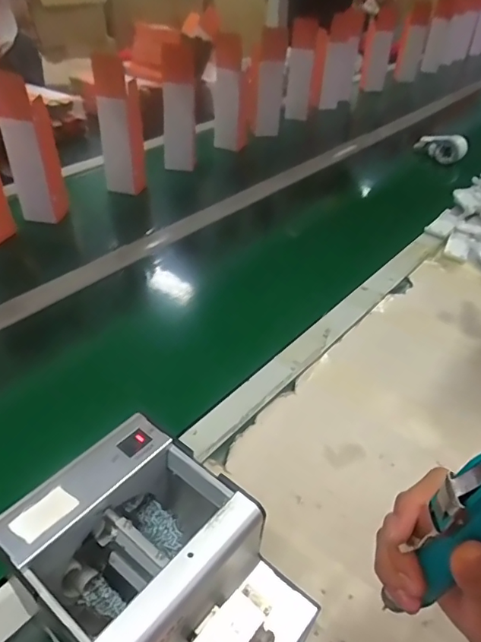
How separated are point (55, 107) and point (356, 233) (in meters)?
0.790

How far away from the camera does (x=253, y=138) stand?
119.0cm

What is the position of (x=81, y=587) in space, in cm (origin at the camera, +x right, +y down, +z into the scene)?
(-11.5, 19.4, 35.2)

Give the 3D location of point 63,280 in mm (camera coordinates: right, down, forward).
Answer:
(-252, -57, 706)

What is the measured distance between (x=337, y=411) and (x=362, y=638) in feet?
0.752

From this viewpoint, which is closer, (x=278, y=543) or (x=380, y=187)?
(x=278, y=543)

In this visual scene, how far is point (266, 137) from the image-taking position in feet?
4.179

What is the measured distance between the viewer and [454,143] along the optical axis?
114.2 cm

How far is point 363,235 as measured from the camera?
131.9cm

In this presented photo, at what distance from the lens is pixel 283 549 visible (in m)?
0.434

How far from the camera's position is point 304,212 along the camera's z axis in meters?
1.290

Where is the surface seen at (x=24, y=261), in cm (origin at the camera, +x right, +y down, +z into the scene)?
(-41.5, -11.3, 95.6)

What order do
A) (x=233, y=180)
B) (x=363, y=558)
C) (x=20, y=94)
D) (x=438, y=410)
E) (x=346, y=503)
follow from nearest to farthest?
1. (x=363, y=558)
2. (x=346, y=503)
3. (x=438, y=410)
4. (x=20, y=94)
5. (x=233, y=180)

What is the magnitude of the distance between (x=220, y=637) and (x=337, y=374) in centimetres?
35.7

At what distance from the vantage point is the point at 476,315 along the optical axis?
69.9 cm

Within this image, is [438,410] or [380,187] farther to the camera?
[380,187]

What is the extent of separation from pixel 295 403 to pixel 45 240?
25.03 inches

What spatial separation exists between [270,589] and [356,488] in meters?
0.185

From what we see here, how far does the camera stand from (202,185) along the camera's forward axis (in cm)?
128.5

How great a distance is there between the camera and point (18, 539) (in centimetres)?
28.7

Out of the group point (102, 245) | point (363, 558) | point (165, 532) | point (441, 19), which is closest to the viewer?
point (165, 532)

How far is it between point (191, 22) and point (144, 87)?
0.400 meters

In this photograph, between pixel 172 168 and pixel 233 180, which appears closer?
pixel 172 168
